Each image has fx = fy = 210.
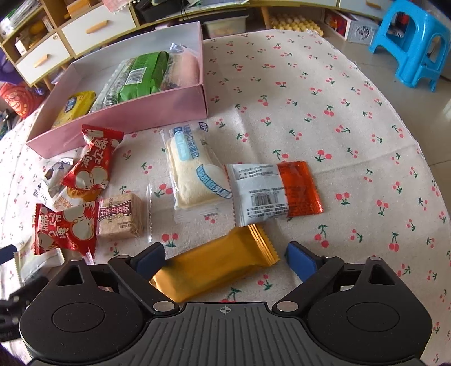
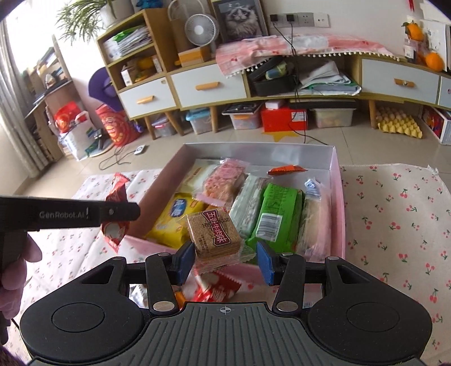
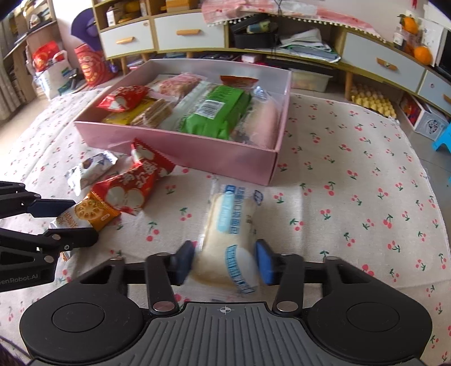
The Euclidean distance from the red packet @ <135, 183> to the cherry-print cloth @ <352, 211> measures 21 cm.
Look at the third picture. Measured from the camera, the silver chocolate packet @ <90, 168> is 20 cm away.
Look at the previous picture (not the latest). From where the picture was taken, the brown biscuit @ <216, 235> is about 14 cm away.
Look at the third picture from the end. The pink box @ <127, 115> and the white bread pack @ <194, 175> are 11 cm apart.
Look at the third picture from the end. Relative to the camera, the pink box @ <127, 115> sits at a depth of 19 cm.
